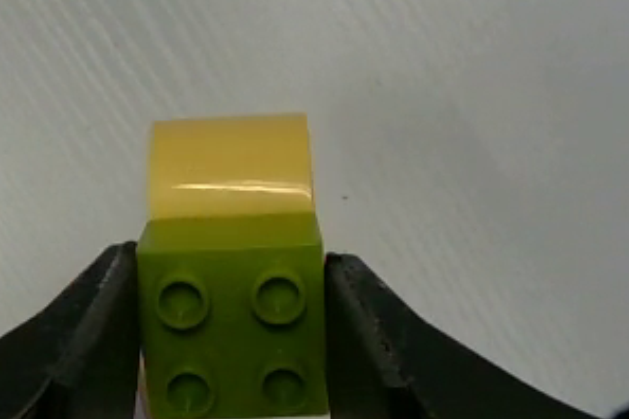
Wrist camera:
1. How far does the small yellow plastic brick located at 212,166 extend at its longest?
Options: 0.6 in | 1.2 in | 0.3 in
1.2 in
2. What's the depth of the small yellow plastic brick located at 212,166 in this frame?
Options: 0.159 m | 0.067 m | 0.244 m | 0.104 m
0.159 m
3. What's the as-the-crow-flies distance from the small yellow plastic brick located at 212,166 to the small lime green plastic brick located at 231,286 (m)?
0.028 m
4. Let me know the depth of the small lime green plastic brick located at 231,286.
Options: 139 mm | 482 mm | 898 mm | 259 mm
139 mm
